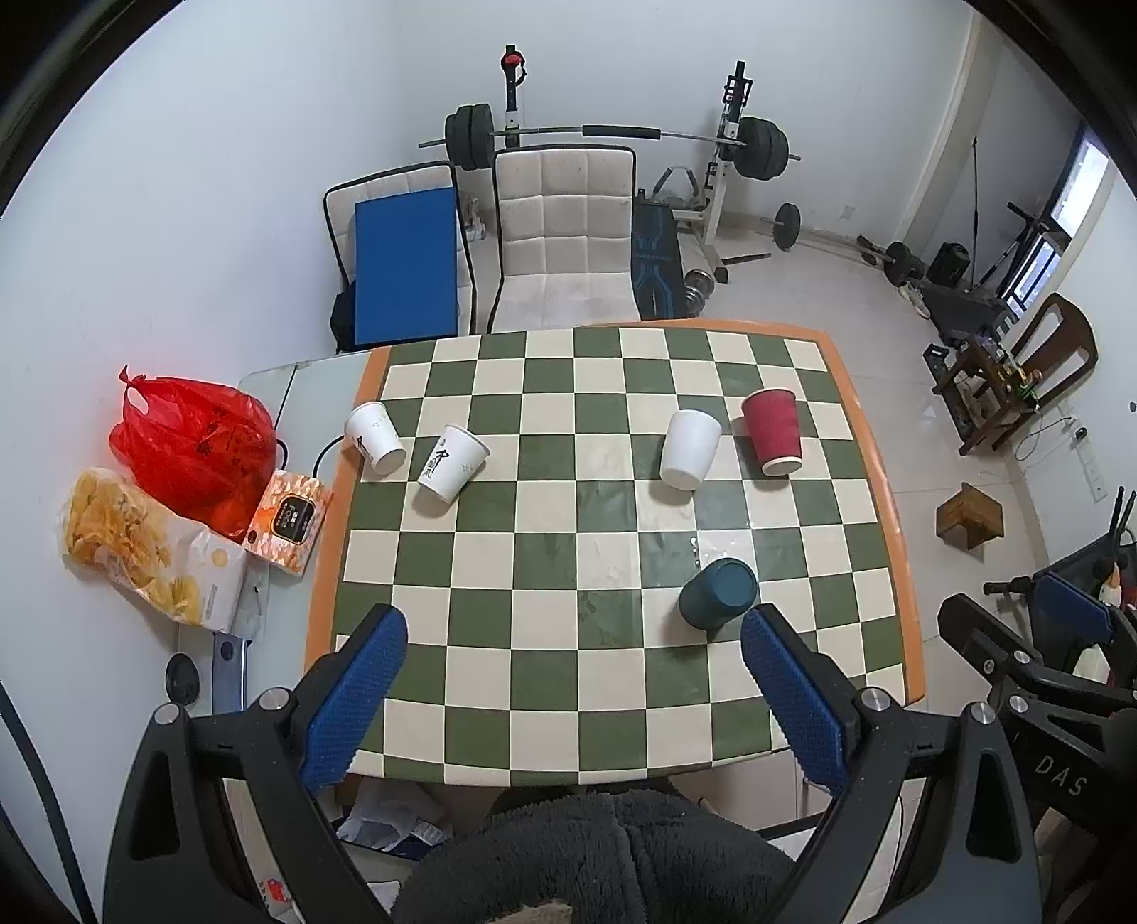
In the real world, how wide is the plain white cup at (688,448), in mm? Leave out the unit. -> 69
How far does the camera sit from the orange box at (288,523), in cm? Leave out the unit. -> 50.8
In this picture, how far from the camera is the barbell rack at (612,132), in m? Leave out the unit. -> 1.415
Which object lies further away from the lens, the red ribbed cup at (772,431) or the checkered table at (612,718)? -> red ribbed cup
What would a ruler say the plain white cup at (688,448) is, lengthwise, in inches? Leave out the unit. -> 4.2
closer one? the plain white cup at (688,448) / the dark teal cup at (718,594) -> dark teal cup
